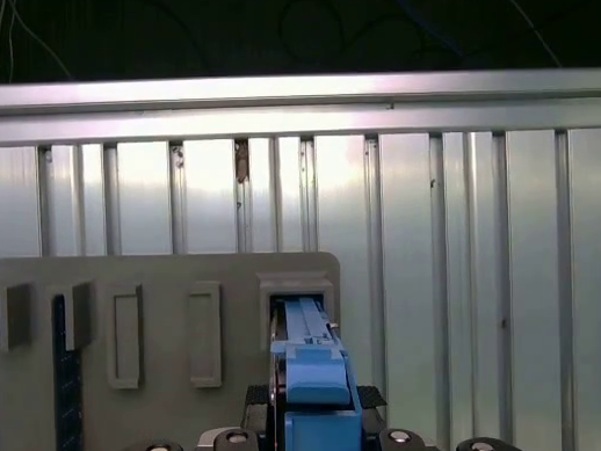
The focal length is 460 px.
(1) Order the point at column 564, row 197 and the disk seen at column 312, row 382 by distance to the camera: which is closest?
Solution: The disk seen at column 312, row 382.
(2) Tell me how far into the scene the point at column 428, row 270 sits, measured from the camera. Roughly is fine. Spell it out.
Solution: Twenty-nine centimetres.
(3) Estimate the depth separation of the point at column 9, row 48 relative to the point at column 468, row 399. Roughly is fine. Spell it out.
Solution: Seventy-six centimetres.
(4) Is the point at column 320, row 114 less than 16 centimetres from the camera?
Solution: Nope.
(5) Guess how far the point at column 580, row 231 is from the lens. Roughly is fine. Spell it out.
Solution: Twenty-nine centimetres.
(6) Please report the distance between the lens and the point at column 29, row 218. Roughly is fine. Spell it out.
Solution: Twenty-seven centimetres.
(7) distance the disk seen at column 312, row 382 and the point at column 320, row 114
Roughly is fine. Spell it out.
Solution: Nineteen centimetres.
